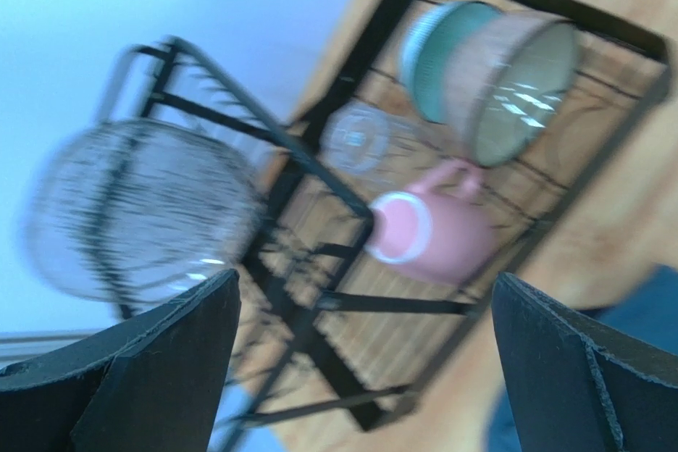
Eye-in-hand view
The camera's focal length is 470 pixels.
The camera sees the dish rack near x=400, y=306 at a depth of 327 millimeters.
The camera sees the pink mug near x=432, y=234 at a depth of 362 millimeters.
